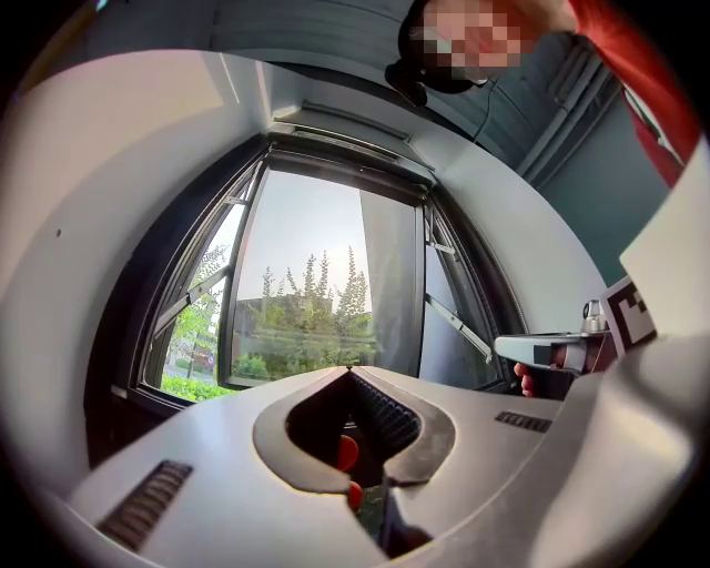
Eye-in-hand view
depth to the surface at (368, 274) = 0.598 m.
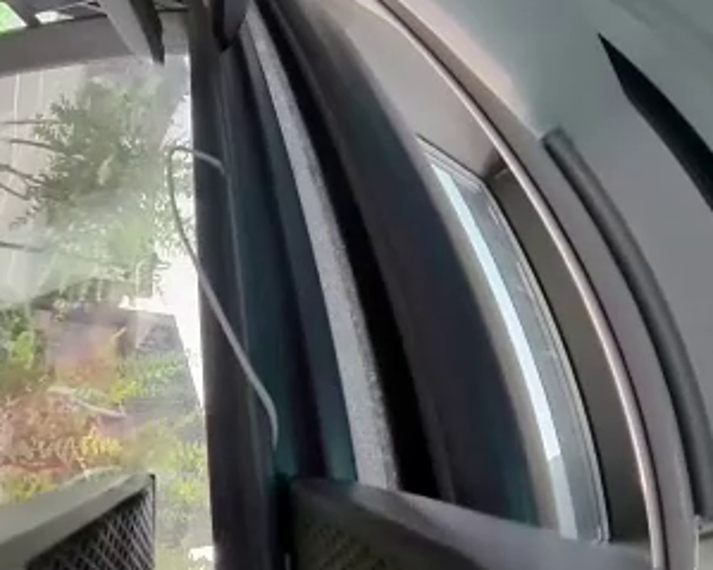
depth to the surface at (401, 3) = 0.422 m.
